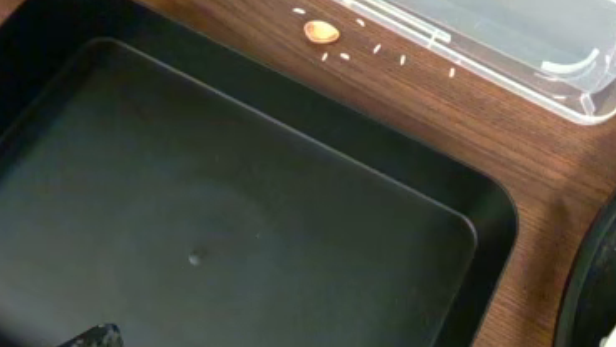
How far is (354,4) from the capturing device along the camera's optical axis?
0.332m

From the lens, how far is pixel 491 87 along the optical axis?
12.24 inches

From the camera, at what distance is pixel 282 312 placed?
272 millimetres

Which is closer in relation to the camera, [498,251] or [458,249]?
[498,251]

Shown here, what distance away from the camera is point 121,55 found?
12.86 inches

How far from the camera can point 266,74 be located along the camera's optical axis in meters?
0.283

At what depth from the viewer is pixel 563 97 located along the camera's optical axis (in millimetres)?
301

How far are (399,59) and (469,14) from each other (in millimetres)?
49

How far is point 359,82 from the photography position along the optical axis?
0.316 meters

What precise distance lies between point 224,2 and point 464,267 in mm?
212

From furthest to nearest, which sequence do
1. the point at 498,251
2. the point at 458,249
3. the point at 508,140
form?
the point at 508,140 → the point at 458,249 → the point at 498,251

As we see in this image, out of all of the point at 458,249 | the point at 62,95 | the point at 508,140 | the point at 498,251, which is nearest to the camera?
the point at 498,251

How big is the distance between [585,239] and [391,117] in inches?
4.86

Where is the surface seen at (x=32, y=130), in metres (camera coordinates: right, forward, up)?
(-0.144, 0.314, 0.023)

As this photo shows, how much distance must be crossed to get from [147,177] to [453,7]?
7.71 inches

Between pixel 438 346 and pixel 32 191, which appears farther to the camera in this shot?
pixel 32 191

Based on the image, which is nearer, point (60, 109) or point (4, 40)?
point (4, 40)

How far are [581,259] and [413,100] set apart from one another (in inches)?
5.00

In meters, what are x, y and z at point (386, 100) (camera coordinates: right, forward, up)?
(0.046, 0.311, 0.042)

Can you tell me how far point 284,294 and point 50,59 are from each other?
0.183m

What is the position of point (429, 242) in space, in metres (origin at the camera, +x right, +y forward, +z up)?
(0.064, 0.279, -0.036)

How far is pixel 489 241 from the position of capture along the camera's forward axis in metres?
0.263

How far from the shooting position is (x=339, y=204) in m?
0.289
